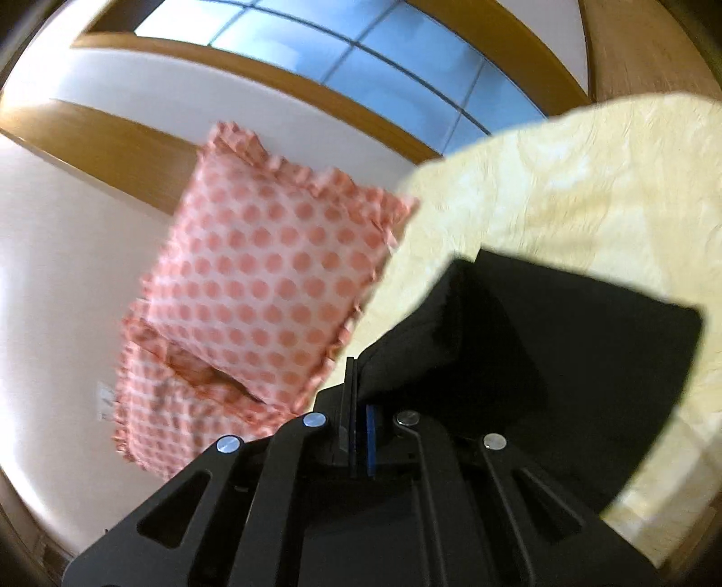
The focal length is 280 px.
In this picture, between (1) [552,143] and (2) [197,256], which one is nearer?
(1) [552,143]

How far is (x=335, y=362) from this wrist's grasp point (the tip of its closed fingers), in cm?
28.7

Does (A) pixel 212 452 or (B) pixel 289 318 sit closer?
(A) pixel 212 452

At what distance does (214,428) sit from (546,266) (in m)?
0.62

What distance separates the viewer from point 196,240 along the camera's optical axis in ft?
1.32

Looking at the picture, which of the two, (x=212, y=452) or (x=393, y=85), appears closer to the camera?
(x=212, y=452)

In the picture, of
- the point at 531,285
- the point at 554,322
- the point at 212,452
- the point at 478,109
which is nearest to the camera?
the point at 212,452

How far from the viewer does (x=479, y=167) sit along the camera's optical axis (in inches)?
10.30

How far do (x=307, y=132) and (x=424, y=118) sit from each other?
63.6cm

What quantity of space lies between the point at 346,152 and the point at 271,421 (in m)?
0.59

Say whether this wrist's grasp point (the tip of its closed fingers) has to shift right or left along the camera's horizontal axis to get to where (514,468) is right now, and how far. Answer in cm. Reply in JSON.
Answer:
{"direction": "right", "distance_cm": 4.0}

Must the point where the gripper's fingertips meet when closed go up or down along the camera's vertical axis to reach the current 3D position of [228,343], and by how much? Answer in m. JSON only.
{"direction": "down", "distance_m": 0.044}

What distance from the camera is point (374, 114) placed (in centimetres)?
55.8

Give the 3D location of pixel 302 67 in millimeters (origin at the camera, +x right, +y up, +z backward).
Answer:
(-219, 843, -764)

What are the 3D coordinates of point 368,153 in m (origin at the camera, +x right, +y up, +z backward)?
(0.017, 0.322, -0.577)

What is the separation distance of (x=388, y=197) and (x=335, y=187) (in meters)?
0.09

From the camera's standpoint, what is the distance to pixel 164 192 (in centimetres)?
47.3

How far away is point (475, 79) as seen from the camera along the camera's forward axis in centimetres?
91.7

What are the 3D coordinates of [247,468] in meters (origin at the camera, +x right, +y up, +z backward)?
(-0.033, -0.051, -0.065)

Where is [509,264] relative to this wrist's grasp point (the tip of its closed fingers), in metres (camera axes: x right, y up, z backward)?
(0.099, 0.057, -0.040)

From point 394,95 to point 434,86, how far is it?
0.655ft

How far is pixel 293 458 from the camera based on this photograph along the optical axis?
62mm

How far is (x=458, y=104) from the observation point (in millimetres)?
938

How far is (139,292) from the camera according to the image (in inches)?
20.12

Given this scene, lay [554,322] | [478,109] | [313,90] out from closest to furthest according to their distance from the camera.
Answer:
[554,322] → [313,90] → [478,109]

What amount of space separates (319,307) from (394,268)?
0.417ft

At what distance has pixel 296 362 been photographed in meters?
0.43
